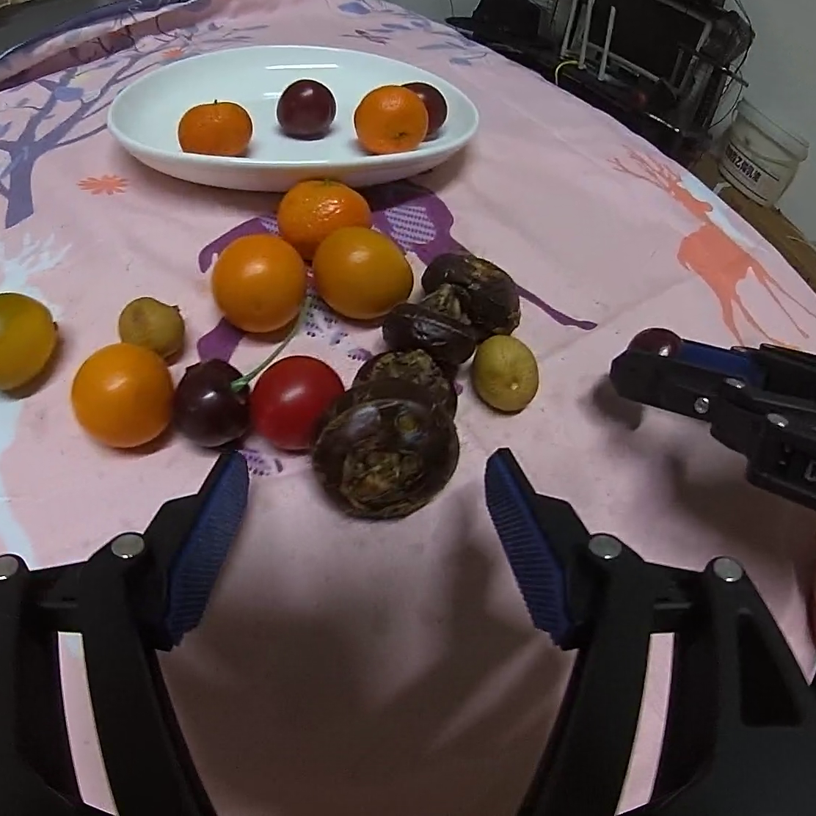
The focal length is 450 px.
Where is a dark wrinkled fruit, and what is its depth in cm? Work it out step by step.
Location: (385, 450)
Opposite edges: (335, 501), (432, 399)
Apparent span = √((432 - 335)² + (501 - 399)²) = 141 px
Real span ≈ 4.0 cm
Depth = focal length × real span / apparent span = 450 × 4.0 / 141 = 12.8 cm
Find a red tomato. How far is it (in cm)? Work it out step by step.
Location: (296, 390)
Opposite edges: (268, 440), (316, 358)
Apparent span = √((316 - 268)² + (440 - 358)²) = 95 px
Real span ≈ 3.0 cm
Depth = focal length × real span / apparent span = 450 × 3.0 / 95 = 14.2 cm
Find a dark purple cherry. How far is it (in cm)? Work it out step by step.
Location: (210, 410)
Opposite edges: (211, 360), (211, 447)
Apparent span = 447 - 360 = 87 px
Real span ≈ 2.7 cm
Depth = focal length × real span / apparent span = 450 × 2.7 / 87 = 14.0 cm
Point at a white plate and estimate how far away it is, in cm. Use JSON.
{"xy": [246, 75], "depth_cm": 33.5}
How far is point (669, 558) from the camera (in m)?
0.125
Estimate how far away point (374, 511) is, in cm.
12.5
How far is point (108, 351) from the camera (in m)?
0.128
